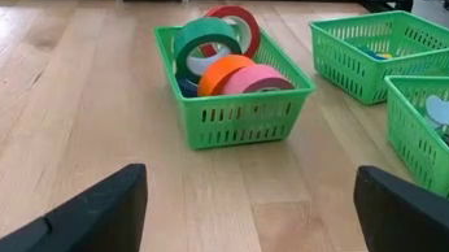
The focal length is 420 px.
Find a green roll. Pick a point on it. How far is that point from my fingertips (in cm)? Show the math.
Where the fingertips would meet: at (258, 186), depth ≈ 10.9 cm
Green roll: at (208, 30), depth ≈ 37.1 cm
Ahead = object depth − fingertip depth = 37.1 − 10.9 = 26.2 cm
Right of the fingertips ≈ -1.9 cm
Down from the fingertips ≈ -9.3 cm
Distance = √(ahead² + right² + down²) = √(26.2² + (-1.9)² + (-9.3)²) = 27.9 cm
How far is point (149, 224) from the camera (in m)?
0.28
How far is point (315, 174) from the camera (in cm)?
33.6
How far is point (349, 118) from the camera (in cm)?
41.2
